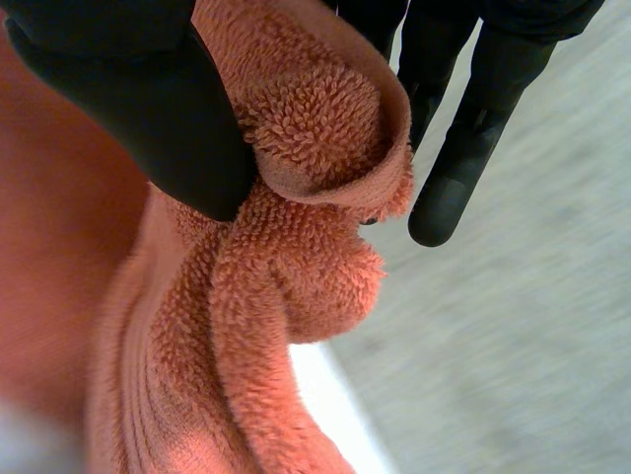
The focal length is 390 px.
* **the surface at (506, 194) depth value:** 542 mm
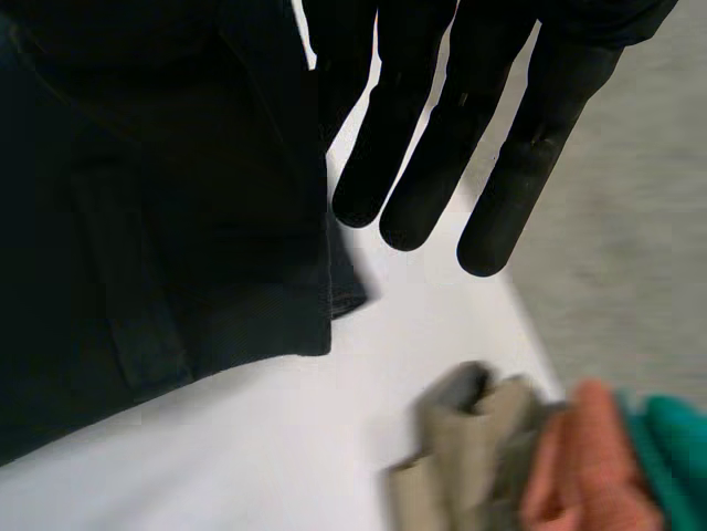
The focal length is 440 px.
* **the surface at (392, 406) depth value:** 311 mm
